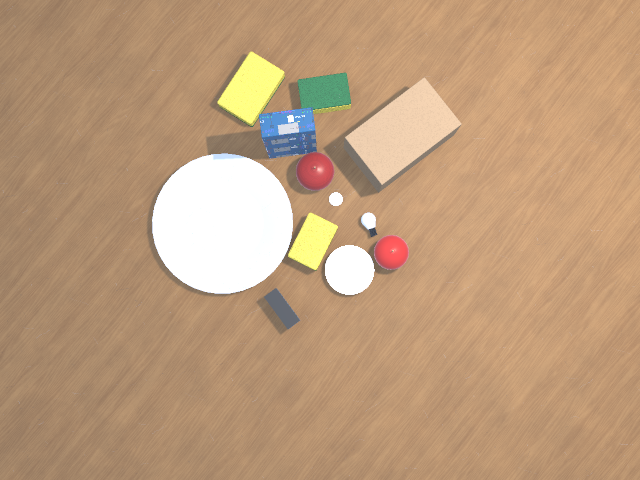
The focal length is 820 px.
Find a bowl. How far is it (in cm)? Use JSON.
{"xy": [349, 269], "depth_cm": 146.7}
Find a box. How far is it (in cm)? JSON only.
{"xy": [288, 132], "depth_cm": 131.0}
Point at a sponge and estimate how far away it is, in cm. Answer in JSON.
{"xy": [312, 241], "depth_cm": 144.1}
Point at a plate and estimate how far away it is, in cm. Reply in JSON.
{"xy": [222, 223], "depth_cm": 147.7}
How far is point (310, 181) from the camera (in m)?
1.43
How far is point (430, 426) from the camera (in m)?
1.45
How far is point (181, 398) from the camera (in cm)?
145.4
